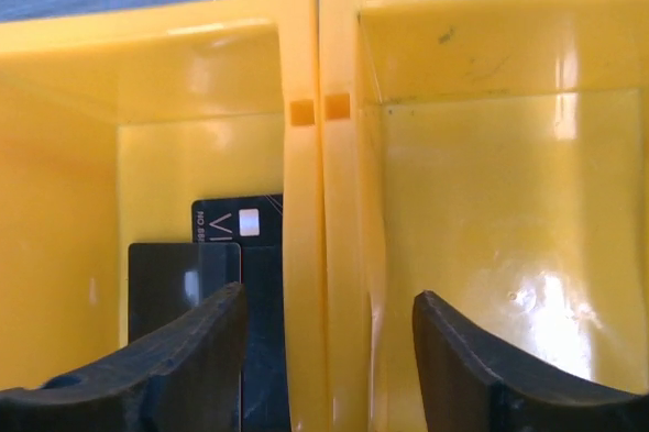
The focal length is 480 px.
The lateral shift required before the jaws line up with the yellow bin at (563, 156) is 91 millimetres right.
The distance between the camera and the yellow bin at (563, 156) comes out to 184 millimetres.
